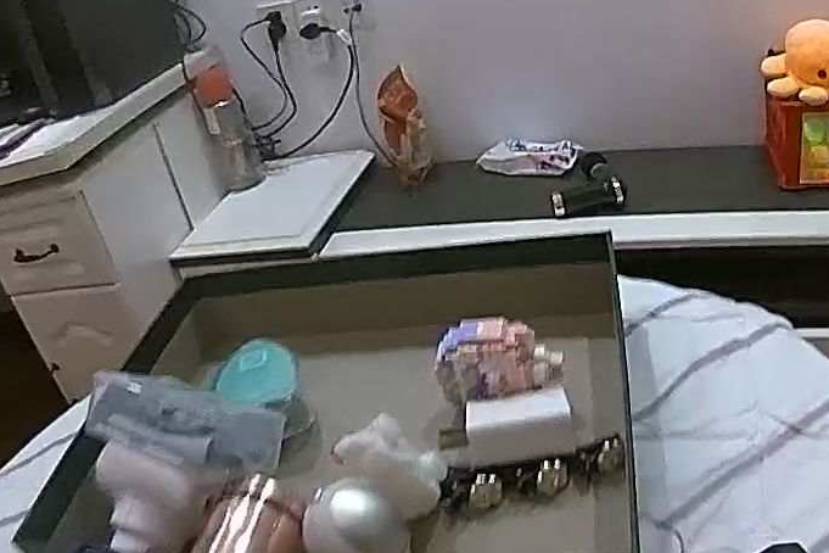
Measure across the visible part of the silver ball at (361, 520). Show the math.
Actual size ~ 4.2 cm
Edges: (303, 520), (403, 520)
Size in pixels = 403 - 303 = 100 px
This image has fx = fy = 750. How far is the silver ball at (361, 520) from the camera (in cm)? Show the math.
Depth = focal length * actual size / size in pixels = 750 * 4.2 / 100 = 31.5 cm
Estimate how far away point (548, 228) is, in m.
1.19
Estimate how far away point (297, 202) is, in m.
1.40
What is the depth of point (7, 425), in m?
1.76
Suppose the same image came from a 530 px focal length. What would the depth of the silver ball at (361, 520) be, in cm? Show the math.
Depth = focal length * actual size / size in pixels = 530 * 4.2 / 100 = 22.3 cm
